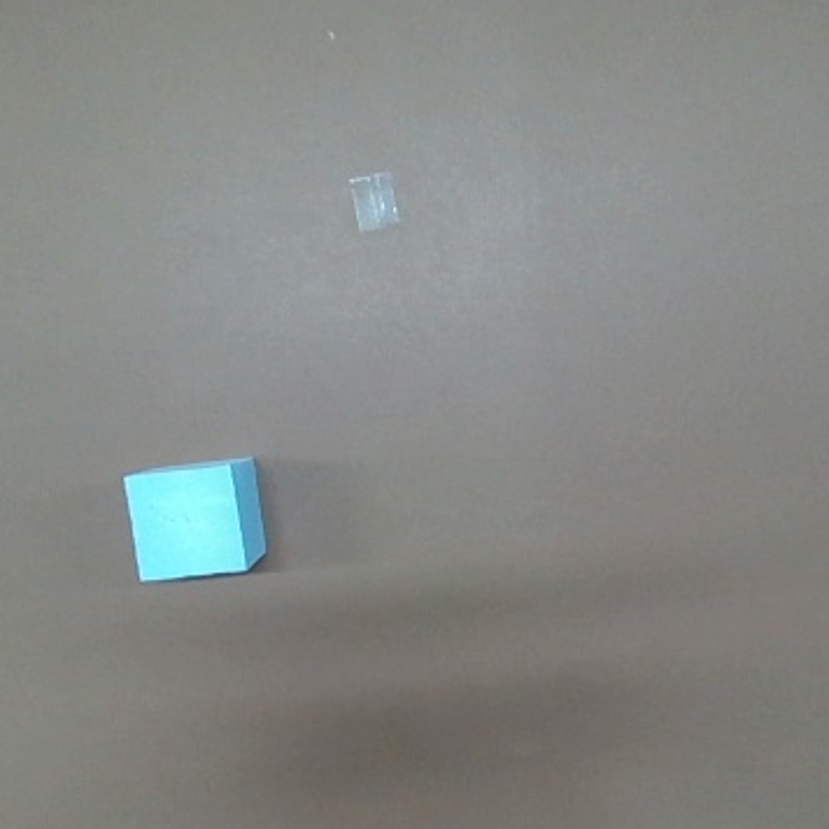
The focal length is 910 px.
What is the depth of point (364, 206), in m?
0.516
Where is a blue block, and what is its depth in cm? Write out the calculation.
Location: (194, 513)
Edges: (134, 528), (259, 512)
Size in the image = sqrt((259 - 134)^2 + (528 - 512)^2) = 126 px
Real size ≈ 7.0 cm
Depth = focal length * real size / size in the image = 910 * 7.0 / 126 = 50.6 cm
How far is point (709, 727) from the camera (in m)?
0.578
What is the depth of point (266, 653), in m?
0.569
